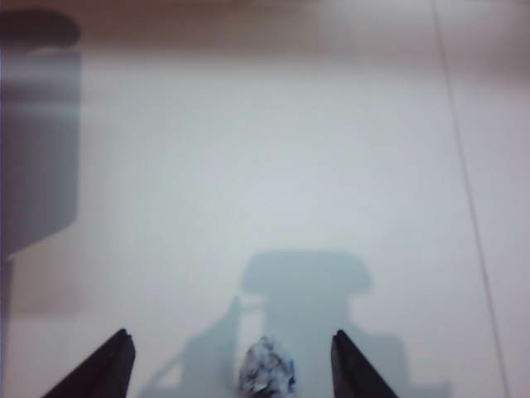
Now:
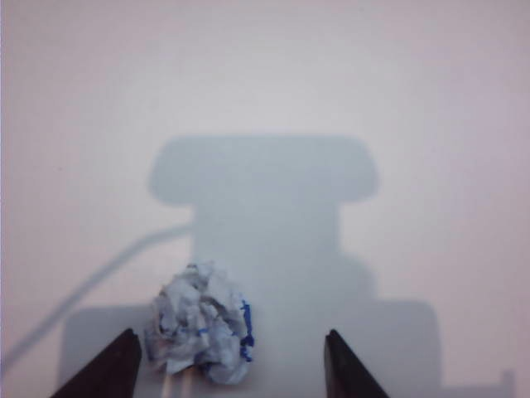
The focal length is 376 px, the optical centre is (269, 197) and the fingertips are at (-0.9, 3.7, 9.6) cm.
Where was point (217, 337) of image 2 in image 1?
[278, 376]
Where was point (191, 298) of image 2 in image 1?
[265, 353]
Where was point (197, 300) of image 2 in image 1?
[268, 355]
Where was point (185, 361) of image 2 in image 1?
[263, 384]
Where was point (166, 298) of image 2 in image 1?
[252, 353]
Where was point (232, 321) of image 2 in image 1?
[285, 368]
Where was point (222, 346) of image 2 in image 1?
[280, 380]
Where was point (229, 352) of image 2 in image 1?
[283, 384]
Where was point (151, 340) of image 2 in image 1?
[244, 376]
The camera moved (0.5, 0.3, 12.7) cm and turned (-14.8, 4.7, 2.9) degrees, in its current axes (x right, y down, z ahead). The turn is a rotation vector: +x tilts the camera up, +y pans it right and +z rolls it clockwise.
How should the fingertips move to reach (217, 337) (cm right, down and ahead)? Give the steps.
Same point in image 1: (278, 376)
Lens distortion: small
With the camera's turn undone = (278, 376) rotated by (14.8, -4.7, -2.9) degrees = (253, 268)
Parallax in y = 268 - 337 = -69 px
Pixels from centre = 268 - 197 = 71 px
Depth = (focal length * move down - pixels from centre * move ahead) / parallax = (376 * 0.3 - 71 * 12.7) / (-69) = (112.8 - 901.7) / (-69) = -788.9 / (-69) = 11.4 cm
Right of the camera = (x - centre x) * depth / focal length = (217 - 269) * 11.4 / 376 = -1.6 cm
Down from the camera = (y - centre y) * depth / focal length = (337 - 197) * 11.4 / 376 = 4.2 cm
From the fingertips = (right, down, depth) - fingertips = (-1.6, 4.2, 11.4) - (-0.9, 3.7, 9.6) = (-0.7, 0.5, 1.8) cm
Between the fingers? maybe
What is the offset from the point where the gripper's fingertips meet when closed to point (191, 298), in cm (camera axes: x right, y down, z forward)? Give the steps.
Same point in image 1: (265, 353)
Lens distortion: small
With the camera's turn undone = (265, 353) rotated by (14.8, -4.7, -2.9) degrees = (240, 249)
Parallax in x = 240 - 191 = 49 px
Pixels from centre = 240 - 269 = -29 px
Depth = (focal length * move right - pixels from centre * move ahead) / parallax = (376 * 0.5 - (-29) * 12.7) / 49 = (188 - (-368.3)) / 49 = 556.3 / 49 = 11.4 cm
Right of the camera = (x - centre x) * depth / focal length = (191 - 269) * 11.4 / 376 = -2.4 cm
Down from the camera = (y - centre y) * depth / focal length = (298 - 197) * 11.4 / 376 = 3.1 cm
From the fingertips = (right, down, depth) - fingertips = (-2.4, 3.1, 11.4) - (-0.9, 3.7, 9.6) = (-1.5, -0.6, 1.8) cm
Between the fingers? no
